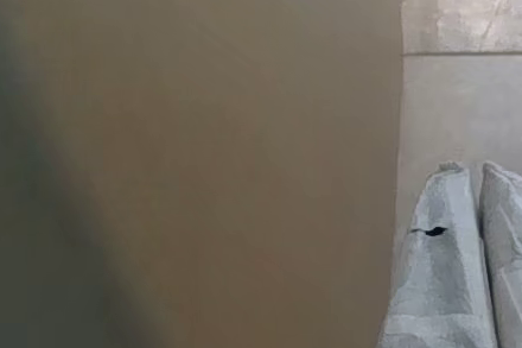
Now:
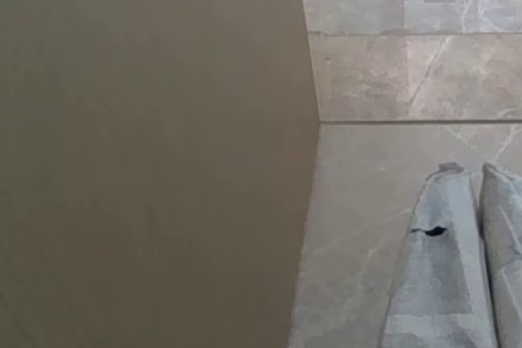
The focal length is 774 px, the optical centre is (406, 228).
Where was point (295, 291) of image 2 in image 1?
[396, 192]
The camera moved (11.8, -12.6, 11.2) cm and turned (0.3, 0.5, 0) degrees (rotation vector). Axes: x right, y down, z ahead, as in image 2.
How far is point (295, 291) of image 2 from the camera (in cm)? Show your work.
In image 1: (396, 192)
Lens distortion: small
With the camera's turn undone = (396, 192) rotated by (-0.3, -0.5, 0) degrees = (389, 196)
Shift in y = 196 − 291 = -95 px
Pixels from centre = 196 − 228 = -32 px
Depth = (focal length × move down − pixels from centre × move ahead) ÷ shift = (774 × (-12.6) − (-32) × 11.2) ÷ (-95) = (-9752.4 − (-358.4)) ÷ (-95) = -9394 ÷ (-95) = 98.9 cm
